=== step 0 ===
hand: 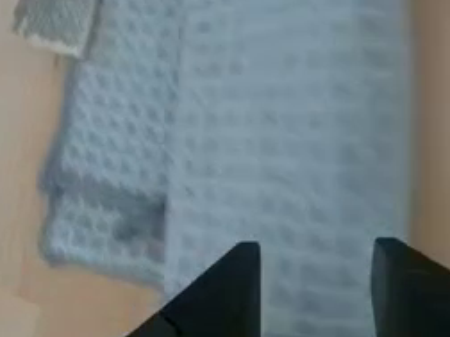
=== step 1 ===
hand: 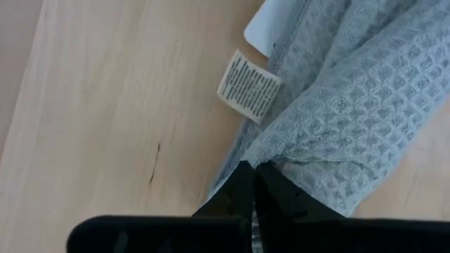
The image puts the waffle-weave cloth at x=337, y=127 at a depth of 9.8 cm.
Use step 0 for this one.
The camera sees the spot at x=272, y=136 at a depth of 15.8 cm.
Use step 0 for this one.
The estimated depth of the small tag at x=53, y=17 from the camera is 22.2 cm.
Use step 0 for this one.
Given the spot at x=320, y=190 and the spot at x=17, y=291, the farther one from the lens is the spot at x=17, y=291.
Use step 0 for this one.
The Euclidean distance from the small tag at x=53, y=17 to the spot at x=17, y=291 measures 10.3 cm.
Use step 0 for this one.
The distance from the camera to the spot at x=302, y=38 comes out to 15.7 cm.
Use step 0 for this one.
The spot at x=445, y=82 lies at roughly 16.0 cm from the camera.
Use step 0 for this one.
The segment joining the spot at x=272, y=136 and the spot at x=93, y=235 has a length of 8.0 cm.
